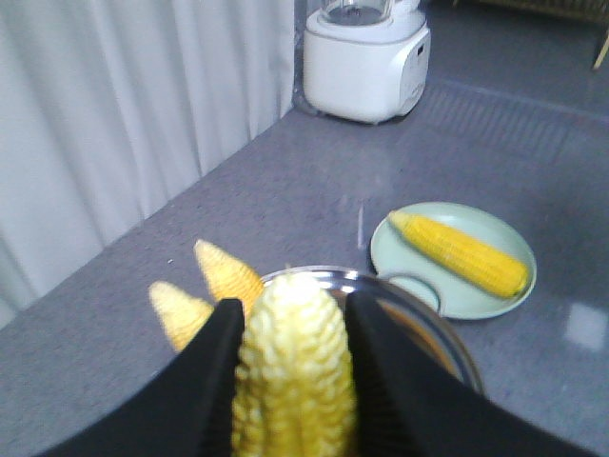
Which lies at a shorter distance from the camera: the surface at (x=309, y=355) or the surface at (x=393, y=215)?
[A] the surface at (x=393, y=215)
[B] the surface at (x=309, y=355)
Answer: [B]
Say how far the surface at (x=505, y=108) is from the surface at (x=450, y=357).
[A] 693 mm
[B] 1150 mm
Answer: [A]
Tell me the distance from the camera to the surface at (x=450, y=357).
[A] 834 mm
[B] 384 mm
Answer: [B]
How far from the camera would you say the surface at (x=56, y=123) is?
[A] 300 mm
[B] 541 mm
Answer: [B]
